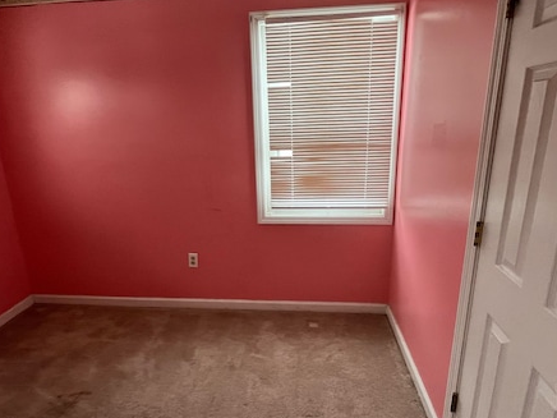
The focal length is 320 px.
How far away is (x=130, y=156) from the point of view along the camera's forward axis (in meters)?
2.41

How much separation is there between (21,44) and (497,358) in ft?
10.7

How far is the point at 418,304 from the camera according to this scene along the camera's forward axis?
191 cm

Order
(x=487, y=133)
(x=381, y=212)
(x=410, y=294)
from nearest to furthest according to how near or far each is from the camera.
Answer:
(x=487, y=133), (x=410, y=294), (x=381, y=212)

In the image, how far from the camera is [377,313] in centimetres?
264

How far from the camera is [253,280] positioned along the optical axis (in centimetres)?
264

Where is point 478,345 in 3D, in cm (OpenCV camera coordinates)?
(74, 51, 123)

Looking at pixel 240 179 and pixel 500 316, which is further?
pixel 240 179

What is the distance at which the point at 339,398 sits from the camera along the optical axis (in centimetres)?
185

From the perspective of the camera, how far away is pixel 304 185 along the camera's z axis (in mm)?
2439

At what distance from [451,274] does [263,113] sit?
1.53m

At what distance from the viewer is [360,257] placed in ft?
8.30

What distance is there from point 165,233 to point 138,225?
224 mm

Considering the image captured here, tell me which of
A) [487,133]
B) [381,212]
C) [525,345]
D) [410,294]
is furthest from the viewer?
[381,212]

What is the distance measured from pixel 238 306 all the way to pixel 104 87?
1.96 meters

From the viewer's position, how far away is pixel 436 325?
64.8 inches

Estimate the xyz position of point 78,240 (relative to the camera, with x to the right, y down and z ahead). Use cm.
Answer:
(-166, 26, 264)

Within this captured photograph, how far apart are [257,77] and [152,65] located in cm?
74

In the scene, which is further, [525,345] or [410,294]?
[410,294]

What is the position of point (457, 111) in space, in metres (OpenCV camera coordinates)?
(0.77, -0.42, 1.39)

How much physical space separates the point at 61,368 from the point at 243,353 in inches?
46.0

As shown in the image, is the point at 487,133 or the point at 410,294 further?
the point at 410,294

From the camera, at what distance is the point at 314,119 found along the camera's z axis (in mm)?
2273
